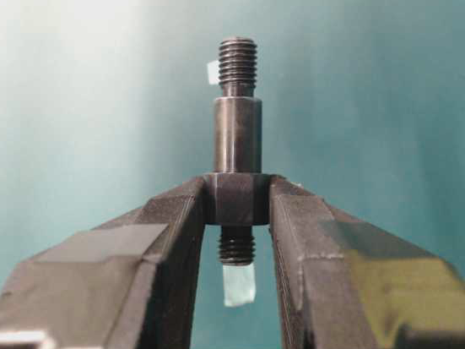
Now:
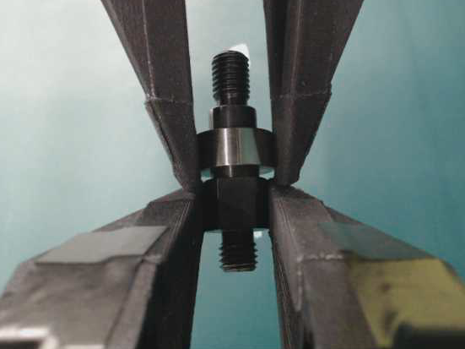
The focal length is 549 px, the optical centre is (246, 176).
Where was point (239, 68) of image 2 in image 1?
moved
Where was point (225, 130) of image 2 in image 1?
moved
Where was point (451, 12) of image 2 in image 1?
out of view
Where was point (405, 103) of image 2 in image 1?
out of view
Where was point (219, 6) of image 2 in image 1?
out of view
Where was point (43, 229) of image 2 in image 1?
[29, 71]
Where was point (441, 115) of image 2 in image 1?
out of view
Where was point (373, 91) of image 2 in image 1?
out of view
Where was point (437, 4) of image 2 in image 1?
out of view
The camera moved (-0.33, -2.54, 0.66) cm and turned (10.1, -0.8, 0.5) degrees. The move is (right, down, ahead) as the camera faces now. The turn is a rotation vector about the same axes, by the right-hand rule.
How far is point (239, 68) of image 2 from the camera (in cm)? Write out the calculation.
Match in image 1: it moved, so can't triangulate
Depth ≈ 15.4 cm
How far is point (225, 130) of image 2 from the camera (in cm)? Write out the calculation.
Match in image 1: it moved, so can't triangulate
Depth ≈ 14.5 cm
